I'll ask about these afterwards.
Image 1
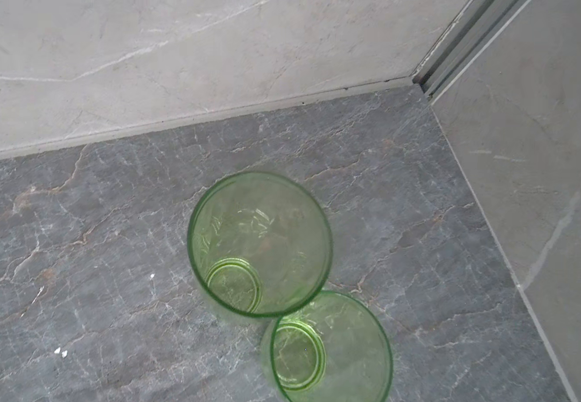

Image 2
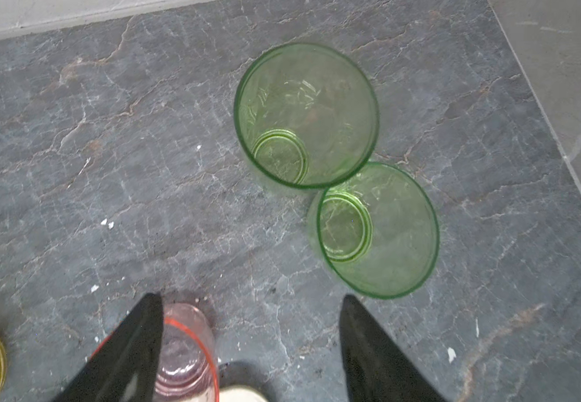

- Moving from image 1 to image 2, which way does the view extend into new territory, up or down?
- down
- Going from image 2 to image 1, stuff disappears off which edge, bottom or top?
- bottom
